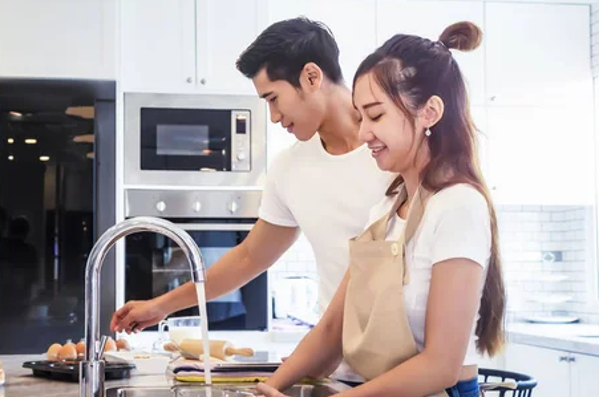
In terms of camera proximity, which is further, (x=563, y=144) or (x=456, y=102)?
(x=563, y=144)

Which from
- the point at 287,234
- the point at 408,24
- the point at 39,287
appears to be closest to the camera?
the point at 287,234

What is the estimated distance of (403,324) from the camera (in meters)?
1.38

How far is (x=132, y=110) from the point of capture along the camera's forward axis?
365 cm

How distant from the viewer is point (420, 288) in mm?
1401

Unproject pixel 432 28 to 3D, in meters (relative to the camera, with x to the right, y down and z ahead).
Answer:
(0.67, -0.86, 4.36)

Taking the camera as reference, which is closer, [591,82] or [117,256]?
[117,256]

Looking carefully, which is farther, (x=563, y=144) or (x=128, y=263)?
(x=563, y=144)

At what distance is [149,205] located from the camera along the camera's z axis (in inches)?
142

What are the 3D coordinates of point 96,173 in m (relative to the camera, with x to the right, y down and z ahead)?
(-0.85, -0.11, 3.51)

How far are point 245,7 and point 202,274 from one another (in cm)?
257

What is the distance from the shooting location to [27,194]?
3396 mm

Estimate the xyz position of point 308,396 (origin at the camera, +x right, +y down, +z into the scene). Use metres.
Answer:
(0.02, 0.38, 1.62)

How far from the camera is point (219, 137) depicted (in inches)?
146

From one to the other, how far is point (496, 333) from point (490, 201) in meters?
0.23

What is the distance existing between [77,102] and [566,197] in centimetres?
256

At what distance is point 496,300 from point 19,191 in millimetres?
2432

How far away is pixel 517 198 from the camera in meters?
4.45

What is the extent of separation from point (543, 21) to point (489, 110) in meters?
0.57

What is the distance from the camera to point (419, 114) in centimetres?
150

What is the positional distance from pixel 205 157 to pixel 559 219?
2.25 metres

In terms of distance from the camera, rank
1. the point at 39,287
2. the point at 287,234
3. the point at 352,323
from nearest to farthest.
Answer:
the point at 352,323, the point at 287,234, the point at 39,287

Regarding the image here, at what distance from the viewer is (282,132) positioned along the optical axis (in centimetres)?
417
